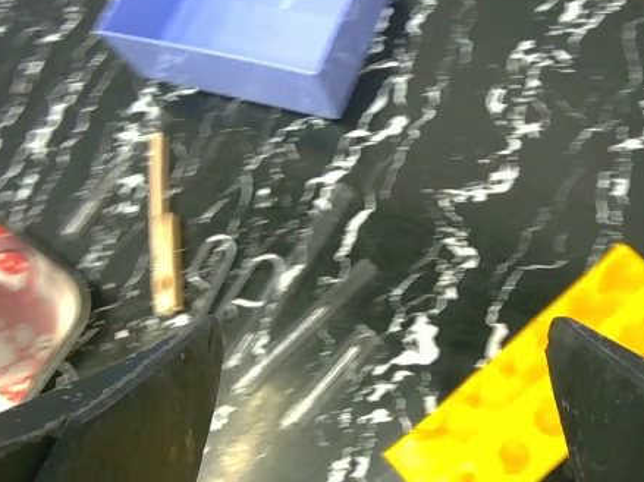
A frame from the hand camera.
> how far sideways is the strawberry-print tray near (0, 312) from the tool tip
left 30.2 cm
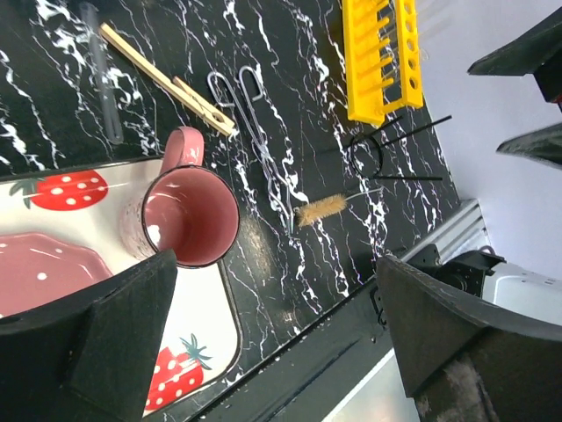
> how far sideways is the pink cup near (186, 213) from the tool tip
left 10.8 cm
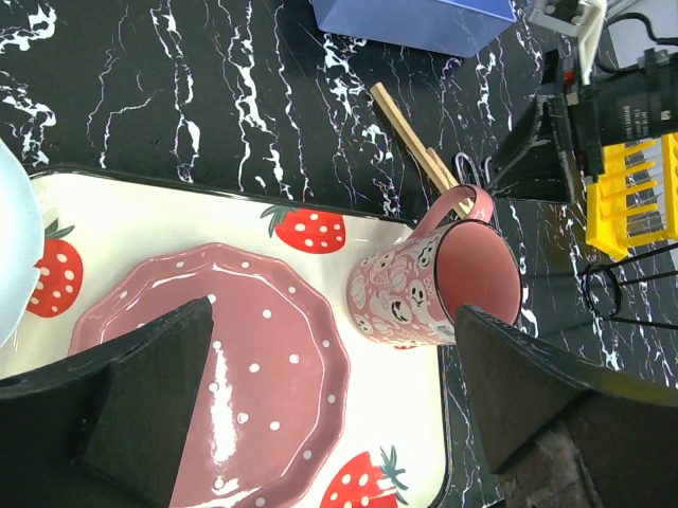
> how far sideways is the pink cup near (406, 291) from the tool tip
right 4.7 cm
